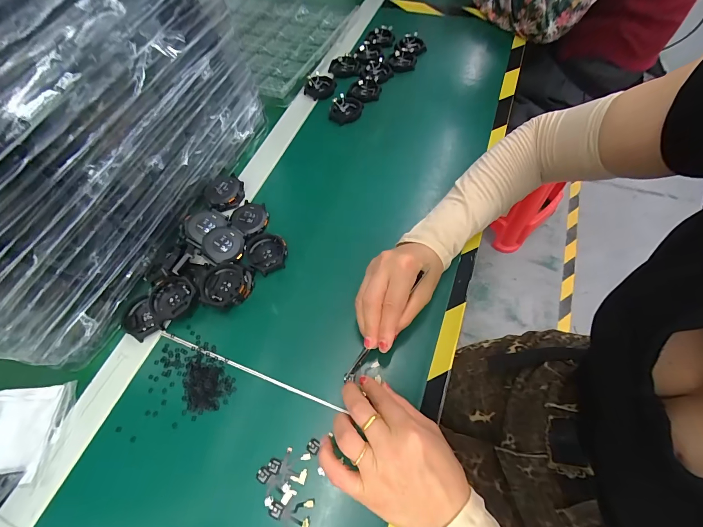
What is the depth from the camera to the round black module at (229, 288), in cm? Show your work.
Edge pixels: (199, 286), (253, 286)
Physical size across the view ≈ 6.2 cm
Size in the image = 253 - 199 = 54 px
Focal length ≈ 310 px
Distance from the camera = focal length * physical size / size in the image = 310 * 6.2 / 54 = 35.6 cm
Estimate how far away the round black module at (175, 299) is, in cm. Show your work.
Edge pixels: (149, 295), (195, 295)
Physical size across the view ≈ 5.1 cm
Size in the image = 195 - 149 = 46 px
Distance from the camera = focal length * physical size / size in the image = 310 * 5.1 / 46 = 34.4 cm
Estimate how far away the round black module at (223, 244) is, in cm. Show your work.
Edge pixels: (201, 245), (244, 245)
Physical size across the view ≈ 5.2 cm
Size in the image = 244 - 201 = 43 px
Distance from the camera = focal length * physical size / size in the image = 310 * 5.2 / 43 = 37.5 cm
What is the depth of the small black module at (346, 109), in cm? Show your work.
Edge pixels: (331, 105), (360, 116)
Physical size across the view ≈ 4.9 cm
Size in the image = sqrt((360 - 331)^2 + (116 - 105)^2) = 31 px
Distance from the camera = focal length * physical size / size in the image = 310 * 4.9 / 31 = 49.0 cm
